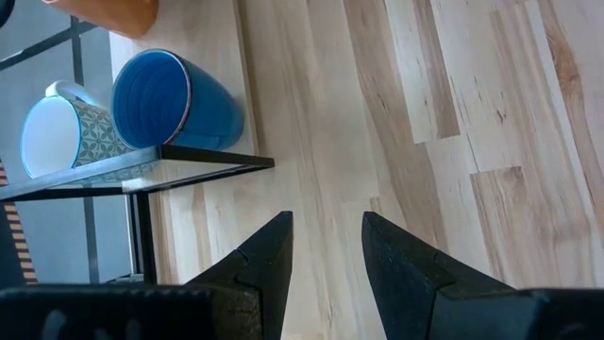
Measuring the mid-table mug at pixel column 70, row 140's sideways offset from the gripper along the camera's left-to-right axis, is it negative or positive?
Answer: negative
If you had to nudge the plain blue mug at pixel column 175, row 109 into the gripper's reach, which direction, left or right, in the camera frame would you nudge it?
Answer: right
Taking horizontal pixel position as a number rising toward the right, does the handle at pixel column 63, row 88 score higher than the plain blue mug at pixel column 175, row 109?
Answer: no
Which way should the gripper move sideways to bump into the orange mug at pixel column 126, row 17, right or left, from the camera's view?
Answer: left
